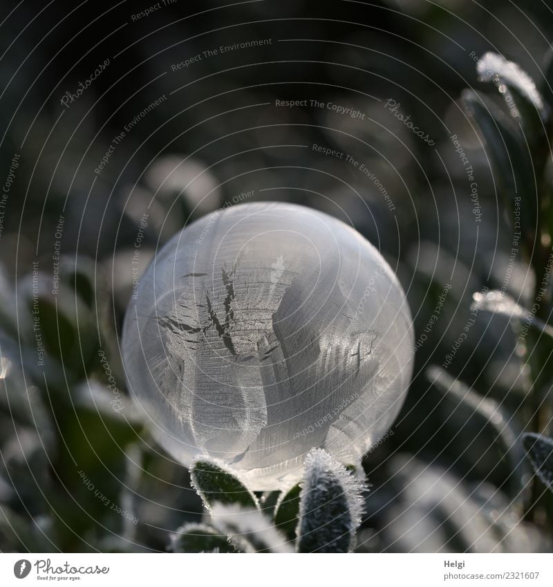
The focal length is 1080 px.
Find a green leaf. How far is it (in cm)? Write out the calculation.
Position in the image: (507, 156)
Edge pixels: (471, 90), (531, 240)
Size in the image = sqrt((531 - 471)^2 + (240 - 90)^2) = 162 px
Real size: about 2.6 cm
Depth = focal length * real size / size in the image = 1080 * 2.6 / 162 = 17.3 cm
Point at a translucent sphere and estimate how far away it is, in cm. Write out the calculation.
Position in the image: (267, 341)
Edge pixels: (122, 343), (413, 339)
Size in the image = sqrt((413 - 122)^2 + (343 - 339)^2) = 291 px
Real size: about 4.4 cm
Depth = focal length * real size / size in the image = 1080 * 4.4 / 291 = 16.3 cm
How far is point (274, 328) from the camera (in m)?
0.161
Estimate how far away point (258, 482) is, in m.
0.167
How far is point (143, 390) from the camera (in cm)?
17.0
